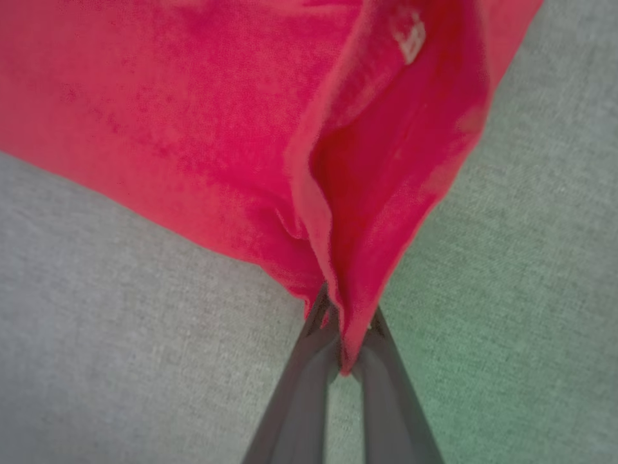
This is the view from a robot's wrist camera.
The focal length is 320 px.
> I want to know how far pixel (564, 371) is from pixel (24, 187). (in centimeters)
20.6
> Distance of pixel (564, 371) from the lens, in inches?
3.8
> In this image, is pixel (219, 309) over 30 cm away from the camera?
no
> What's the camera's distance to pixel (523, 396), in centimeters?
10.0
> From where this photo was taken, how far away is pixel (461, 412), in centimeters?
10.4
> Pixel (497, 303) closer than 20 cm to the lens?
yes
